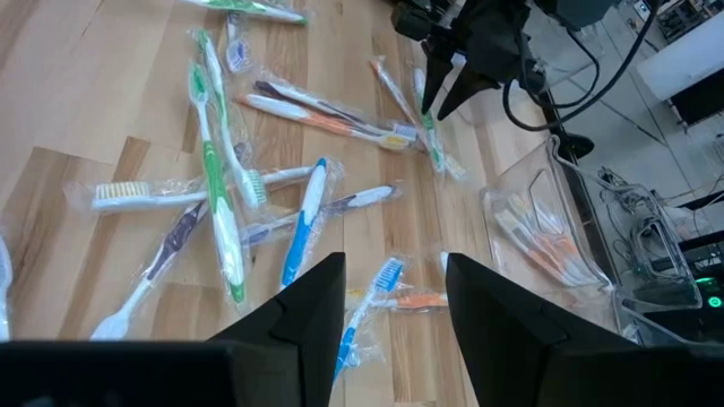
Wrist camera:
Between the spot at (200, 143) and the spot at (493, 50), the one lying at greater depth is the spot at (493, 50).
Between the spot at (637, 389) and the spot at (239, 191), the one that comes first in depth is the spot at (637, 389).
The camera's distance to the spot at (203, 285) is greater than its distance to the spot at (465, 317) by 15.3 cm.
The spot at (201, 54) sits 32.0 cm from the camera.
